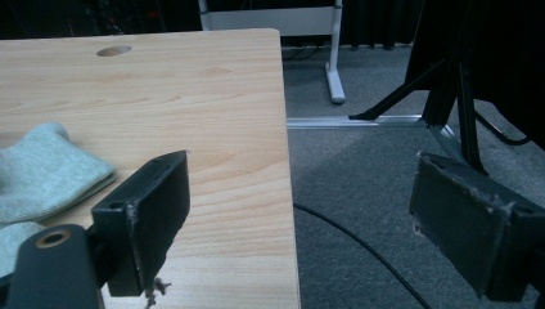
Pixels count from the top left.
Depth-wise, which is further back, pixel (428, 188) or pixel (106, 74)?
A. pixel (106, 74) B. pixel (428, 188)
A.
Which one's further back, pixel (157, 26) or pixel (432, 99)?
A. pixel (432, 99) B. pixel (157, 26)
B.
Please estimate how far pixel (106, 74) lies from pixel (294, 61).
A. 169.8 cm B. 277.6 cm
A.
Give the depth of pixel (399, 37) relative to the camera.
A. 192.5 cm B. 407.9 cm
A.
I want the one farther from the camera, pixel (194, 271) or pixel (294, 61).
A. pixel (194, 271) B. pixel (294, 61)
B.
